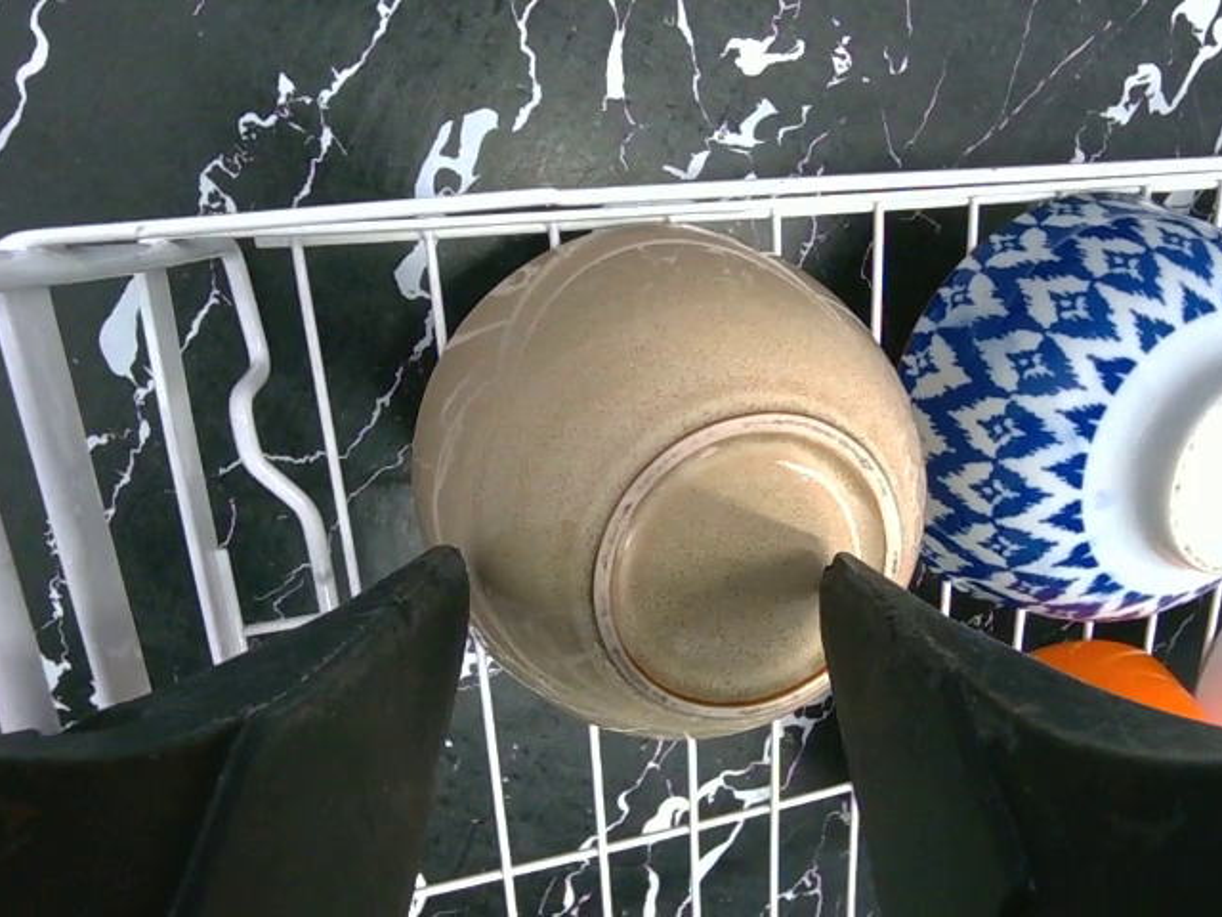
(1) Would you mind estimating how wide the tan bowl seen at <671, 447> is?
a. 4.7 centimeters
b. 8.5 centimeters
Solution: b
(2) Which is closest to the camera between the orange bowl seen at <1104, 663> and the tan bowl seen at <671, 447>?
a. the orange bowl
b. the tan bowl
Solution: b
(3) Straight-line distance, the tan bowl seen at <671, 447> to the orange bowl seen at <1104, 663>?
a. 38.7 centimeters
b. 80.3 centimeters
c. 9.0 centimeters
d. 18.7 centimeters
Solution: d
